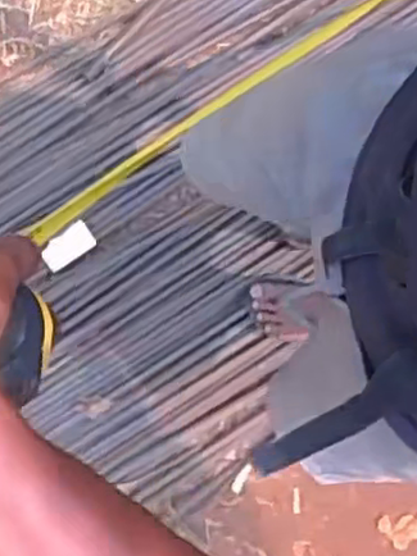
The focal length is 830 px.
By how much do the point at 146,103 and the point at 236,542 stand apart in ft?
2.748

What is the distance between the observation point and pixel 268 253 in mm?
1578

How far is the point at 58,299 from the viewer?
1.568 m

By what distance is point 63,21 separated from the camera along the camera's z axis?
65.79 inches

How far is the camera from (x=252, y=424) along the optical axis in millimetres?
1582

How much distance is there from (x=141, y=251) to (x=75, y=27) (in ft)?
1.657

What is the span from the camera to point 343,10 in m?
1.641

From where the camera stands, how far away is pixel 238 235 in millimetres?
1567

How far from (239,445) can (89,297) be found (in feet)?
1.270

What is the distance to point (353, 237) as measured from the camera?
1.897 ft

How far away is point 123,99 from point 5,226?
0.335 meters

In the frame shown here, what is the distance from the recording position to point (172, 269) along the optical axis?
1.573m

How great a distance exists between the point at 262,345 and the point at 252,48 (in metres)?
0.592

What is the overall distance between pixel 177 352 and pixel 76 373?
190 mm

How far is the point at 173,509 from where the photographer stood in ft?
5.114

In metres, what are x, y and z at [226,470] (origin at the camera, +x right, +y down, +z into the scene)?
(0.032, 0.347, 1.573)

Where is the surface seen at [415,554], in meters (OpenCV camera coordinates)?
(0.377, 0.499, 1.608)

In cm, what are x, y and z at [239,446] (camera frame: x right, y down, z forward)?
(5.5, 30.3, 157.3)
